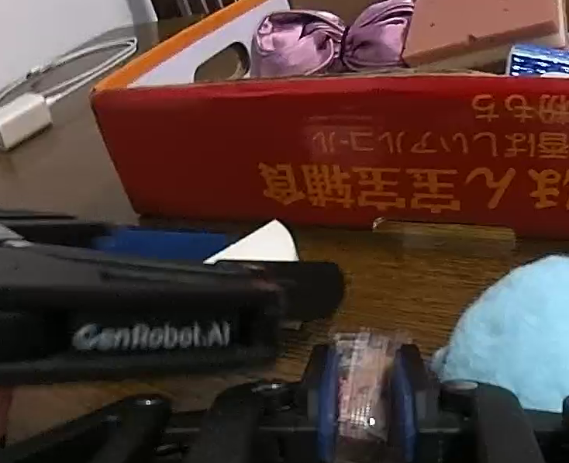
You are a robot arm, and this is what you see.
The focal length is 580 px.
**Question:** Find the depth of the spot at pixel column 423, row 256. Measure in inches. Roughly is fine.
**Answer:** around 9 inches

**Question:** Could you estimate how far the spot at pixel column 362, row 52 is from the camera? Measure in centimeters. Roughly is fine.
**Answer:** around 37 centimeters

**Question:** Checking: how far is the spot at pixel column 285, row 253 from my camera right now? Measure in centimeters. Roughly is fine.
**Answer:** around 21 centimeters

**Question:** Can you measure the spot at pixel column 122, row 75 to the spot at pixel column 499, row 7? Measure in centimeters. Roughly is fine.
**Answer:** around 22 centimeters

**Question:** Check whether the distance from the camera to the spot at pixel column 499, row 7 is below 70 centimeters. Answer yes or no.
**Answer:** yes

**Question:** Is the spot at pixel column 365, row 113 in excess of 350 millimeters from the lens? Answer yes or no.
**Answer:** no

